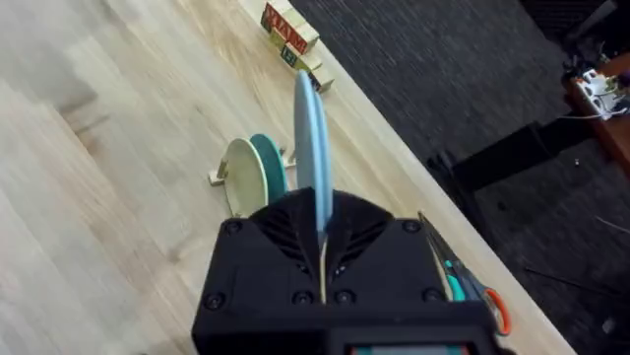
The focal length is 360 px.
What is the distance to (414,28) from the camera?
2.140 metres

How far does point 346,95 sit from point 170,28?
294mm

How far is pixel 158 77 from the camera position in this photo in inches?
20.01

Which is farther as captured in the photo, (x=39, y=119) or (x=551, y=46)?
(x=551, y=46)

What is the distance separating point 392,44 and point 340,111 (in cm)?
158.3

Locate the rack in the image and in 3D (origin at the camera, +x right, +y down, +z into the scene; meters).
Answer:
[219, 177], at (-0.130, 0.006, 0.466)

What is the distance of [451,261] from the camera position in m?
0.557

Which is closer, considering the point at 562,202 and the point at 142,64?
the point at 142,64

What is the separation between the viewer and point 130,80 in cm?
49.2

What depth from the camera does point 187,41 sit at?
0.545 meters

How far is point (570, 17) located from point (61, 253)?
3.149 m

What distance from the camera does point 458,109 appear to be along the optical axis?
202.1cm

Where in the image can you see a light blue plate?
(314, 138)

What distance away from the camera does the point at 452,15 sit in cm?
232.7

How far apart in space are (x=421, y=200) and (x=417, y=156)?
124.4 centimetres

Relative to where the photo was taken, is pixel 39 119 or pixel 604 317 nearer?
pixel 39 119

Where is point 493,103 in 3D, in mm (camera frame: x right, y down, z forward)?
(1047, -416, 2162)

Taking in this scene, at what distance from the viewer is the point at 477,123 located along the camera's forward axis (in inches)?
80.55

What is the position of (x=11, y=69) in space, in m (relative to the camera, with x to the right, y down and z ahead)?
(-0.379, -0.127, 0.443)
